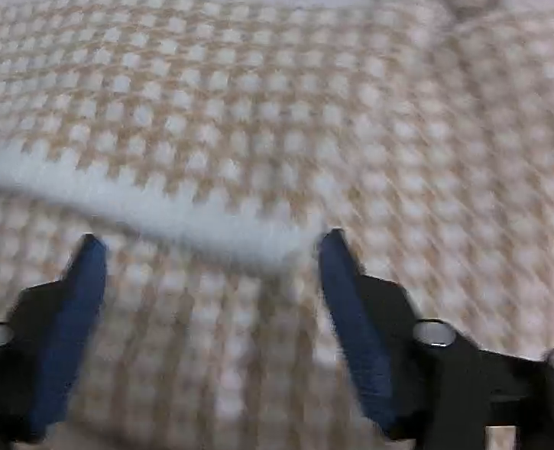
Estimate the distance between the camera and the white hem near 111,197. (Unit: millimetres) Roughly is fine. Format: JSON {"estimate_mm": 161}
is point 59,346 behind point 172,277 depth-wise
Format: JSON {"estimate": false}
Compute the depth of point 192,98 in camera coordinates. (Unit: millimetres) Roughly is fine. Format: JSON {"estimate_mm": 171}
